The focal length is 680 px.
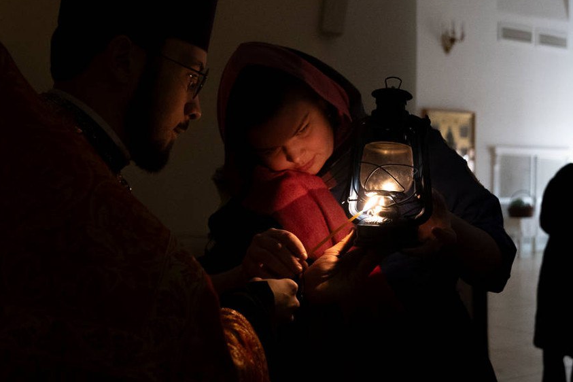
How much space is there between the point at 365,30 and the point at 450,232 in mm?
2617

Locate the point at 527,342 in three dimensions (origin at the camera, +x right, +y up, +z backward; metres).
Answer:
(2.38, -1.50, -6.72)

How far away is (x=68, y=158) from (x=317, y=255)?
0.69 metres

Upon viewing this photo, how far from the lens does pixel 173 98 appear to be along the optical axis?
1.41m

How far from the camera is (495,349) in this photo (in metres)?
6.46

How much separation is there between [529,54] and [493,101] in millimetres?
1597

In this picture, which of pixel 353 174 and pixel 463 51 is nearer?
pixel 353 174

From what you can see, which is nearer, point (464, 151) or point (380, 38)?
point (380, 38)

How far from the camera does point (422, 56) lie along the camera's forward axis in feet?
45.9

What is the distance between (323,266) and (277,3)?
2348 mm

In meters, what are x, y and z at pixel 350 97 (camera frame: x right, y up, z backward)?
(0.17, 0.25, -1.79)

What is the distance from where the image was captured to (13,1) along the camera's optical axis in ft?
9.26

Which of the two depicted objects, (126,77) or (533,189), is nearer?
(126,77)

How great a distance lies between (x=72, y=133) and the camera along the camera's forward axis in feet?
3.82

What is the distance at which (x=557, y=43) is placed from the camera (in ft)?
52.1

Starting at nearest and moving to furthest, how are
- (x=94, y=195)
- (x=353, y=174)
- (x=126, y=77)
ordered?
(x=94, y=195) < (x=126, y=77) < (x=353, y=174)

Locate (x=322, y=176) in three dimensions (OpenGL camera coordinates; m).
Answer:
(0.10, 0.04, -1.83)

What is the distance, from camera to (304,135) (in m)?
1.69

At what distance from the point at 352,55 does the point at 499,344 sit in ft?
12.9

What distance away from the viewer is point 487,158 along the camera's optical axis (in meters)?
15.0

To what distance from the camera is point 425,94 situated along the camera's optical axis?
46.5 feet

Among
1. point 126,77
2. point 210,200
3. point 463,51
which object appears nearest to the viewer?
point 126,77

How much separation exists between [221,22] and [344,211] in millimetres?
1947
